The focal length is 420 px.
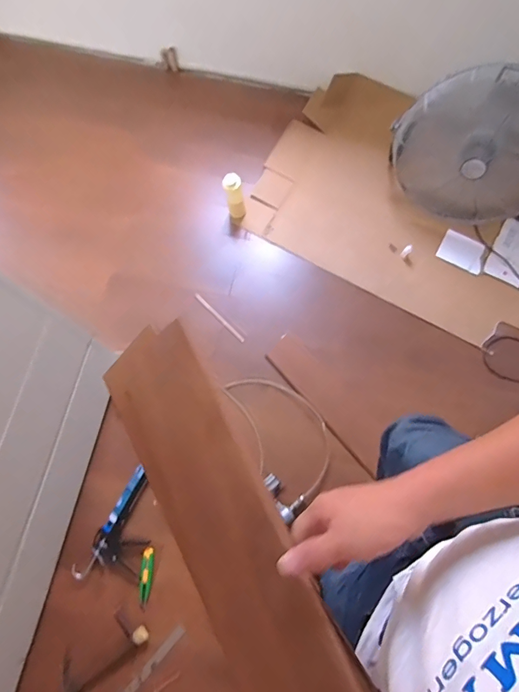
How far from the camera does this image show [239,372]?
4.906 feet

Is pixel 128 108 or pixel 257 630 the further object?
pixel 128 108

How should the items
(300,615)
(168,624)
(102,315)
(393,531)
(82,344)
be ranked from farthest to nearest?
(102,315), (168,624), (82,344), (300,615), (393,531)

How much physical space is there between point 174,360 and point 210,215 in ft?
4.266

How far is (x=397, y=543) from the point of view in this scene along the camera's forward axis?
1.140 ft

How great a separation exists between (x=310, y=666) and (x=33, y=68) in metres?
1.939

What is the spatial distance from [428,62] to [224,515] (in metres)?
1.619

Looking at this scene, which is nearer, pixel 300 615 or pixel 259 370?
pixel 300 615

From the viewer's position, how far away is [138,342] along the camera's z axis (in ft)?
1.885

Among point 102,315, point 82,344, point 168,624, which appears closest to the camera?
point 82,344

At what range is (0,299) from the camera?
1040 mm

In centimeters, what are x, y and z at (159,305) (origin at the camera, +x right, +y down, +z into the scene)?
(-39.0, -15.7, 161.6)

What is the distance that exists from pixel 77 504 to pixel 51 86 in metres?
1.499

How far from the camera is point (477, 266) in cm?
160.2

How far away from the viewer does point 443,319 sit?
156.1 cm

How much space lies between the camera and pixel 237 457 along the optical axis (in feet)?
1.469

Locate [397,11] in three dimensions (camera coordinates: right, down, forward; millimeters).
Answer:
(444, -1081, 1341)

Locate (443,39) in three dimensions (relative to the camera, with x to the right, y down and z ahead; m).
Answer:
(0.576, -0.958, 1.300)

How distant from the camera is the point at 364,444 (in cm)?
144.5

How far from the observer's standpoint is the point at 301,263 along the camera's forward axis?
160.5cm

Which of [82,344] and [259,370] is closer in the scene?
[82,344]

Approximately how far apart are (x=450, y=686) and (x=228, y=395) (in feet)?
4.040

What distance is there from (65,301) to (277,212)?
900mm
